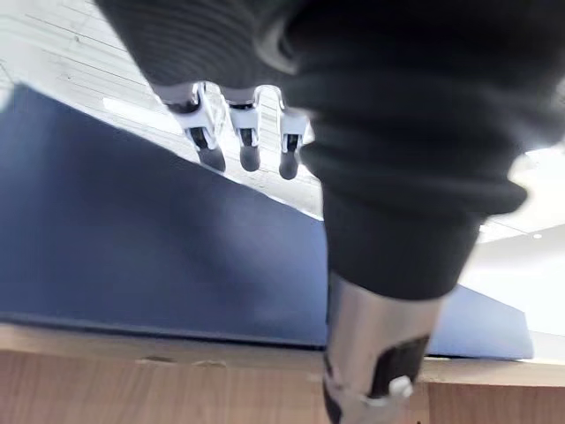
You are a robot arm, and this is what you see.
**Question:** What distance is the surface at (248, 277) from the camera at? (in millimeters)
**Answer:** 98 millimeters

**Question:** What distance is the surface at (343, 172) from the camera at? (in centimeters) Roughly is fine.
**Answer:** 6 centimeters

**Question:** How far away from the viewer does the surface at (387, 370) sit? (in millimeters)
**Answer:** 69 millimeters

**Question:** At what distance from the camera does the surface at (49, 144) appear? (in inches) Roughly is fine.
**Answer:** 3 inches

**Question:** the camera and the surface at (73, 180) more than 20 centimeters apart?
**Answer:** no

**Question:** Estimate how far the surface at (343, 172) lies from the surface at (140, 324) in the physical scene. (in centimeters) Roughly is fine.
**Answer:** 7 centimeters

